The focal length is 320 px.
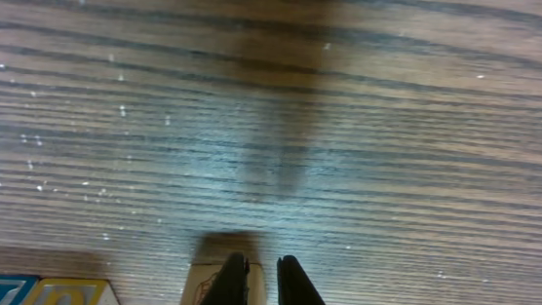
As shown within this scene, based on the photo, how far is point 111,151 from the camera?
0.322 ft

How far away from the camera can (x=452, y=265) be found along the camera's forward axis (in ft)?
0.41

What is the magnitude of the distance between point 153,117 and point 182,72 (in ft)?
0.06

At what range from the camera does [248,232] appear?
0.385 ft

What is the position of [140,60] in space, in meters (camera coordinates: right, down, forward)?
(-0.034, -0.024, 0.082)

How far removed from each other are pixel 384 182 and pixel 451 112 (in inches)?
1.14

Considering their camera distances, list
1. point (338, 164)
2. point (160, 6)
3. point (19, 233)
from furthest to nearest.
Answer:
point (19, 233)
point (338, 164)
point (160, 6)

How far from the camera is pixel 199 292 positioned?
11.7 centimetres

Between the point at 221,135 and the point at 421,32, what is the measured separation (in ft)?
0.20

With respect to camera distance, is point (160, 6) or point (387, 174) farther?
point (387, 174)

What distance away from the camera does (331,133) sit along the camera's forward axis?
0.09 meters

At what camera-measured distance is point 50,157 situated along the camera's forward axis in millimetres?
100

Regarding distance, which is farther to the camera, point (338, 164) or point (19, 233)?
point (19, 233)

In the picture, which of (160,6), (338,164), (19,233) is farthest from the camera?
(19,233)

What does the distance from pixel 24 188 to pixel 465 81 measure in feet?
0.47

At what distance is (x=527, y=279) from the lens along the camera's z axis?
0.13 metres

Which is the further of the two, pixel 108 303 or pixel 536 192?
pixel 108 303

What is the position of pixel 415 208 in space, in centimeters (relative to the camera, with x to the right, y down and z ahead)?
(5.0, 1.9, 10.8)

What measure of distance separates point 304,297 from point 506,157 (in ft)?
0.25

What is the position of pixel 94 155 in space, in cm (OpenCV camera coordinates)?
(-5.6, 0.1, 9.9)

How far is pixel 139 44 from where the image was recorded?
80mm

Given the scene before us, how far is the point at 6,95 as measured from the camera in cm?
8.8

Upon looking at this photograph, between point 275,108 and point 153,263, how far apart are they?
8.6 centimetres
